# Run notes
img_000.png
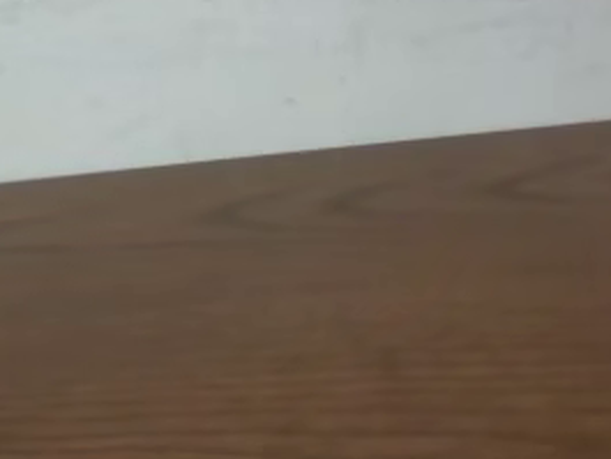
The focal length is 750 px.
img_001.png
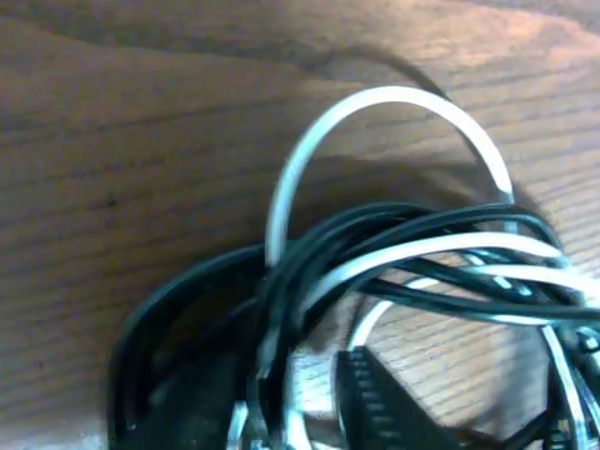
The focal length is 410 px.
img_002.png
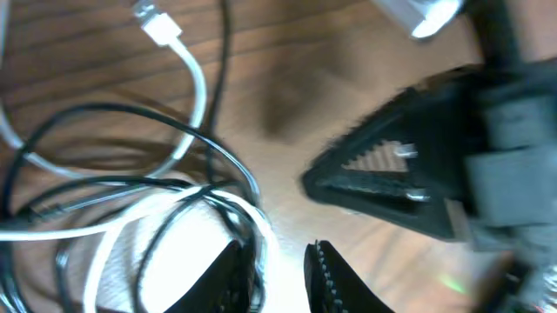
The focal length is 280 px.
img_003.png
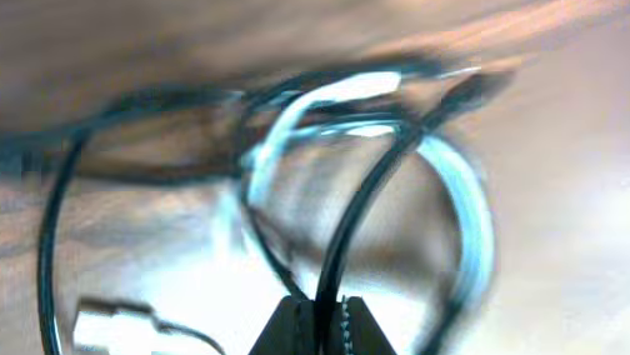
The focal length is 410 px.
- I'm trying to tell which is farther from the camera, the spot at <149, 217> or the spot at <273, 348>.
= spot at <149, 217>
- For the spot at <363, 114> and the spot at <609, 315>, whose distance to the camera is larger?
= spot at <609, 315>
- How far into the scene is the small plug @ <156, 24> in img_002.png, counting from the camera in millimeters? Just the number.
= 172
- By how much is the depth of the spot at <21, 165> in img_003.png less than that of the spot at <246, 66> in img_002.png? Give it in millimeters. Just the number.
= 65
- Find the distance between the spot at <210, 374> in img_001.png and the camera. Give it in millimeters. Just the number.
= 77
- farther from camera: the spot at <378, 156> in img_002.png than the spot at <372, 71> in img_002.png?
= No.
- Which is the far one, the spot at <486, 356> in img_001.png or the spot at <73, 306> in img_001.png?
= spot at <486, 356> in img_001.png
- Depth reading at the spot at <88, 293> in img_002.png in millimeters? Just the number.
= 163
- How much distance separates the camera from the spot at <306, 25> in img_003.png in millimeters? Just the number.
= 159
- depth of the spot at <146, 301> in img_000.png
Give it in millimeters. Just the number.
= 435
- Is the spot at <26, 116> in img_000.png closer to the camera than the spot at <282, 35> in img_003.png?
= No.
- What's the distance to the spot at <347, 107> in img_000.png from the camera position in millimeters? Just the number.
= 578
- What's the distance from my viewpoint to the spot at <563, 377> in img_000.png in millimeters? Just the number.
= 358
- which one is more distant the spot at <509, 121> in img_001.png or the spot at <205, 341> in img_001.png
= spot at <509, 121> in img_001.png
